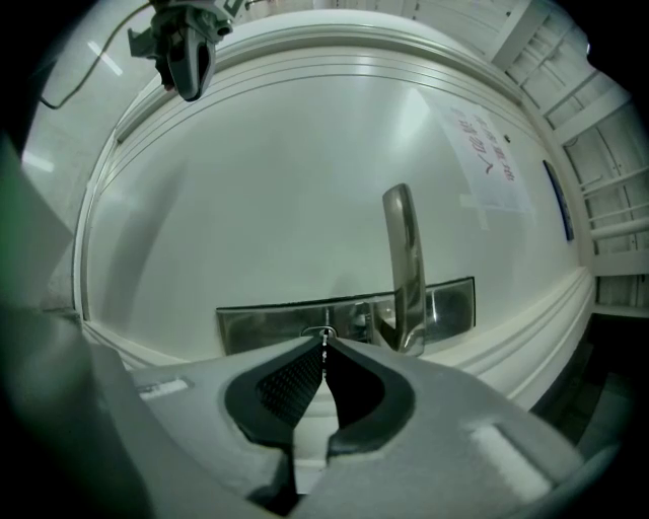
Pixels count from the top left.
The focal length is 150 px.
Between the handle near <404, 252> and the point at <273, 262>, the lens is nearest to the handle near <404, 252>.
In this image, the depth of the lock plate near <274, 322> is roughly 6.1 inches.
The point at <339, 331> appears at a camera distance of 6.0 inches.
The actual distance between the point at <303, 245> and the lock plate near <274, 322> is close to 3.6 inches.
In the comparison between the point at <299, 141> and the point at <220, 354>, the closer to the camera is the point at <220, 354>.
The distance between the camera and the point at <303, 245> comes out to 6.7 inches.
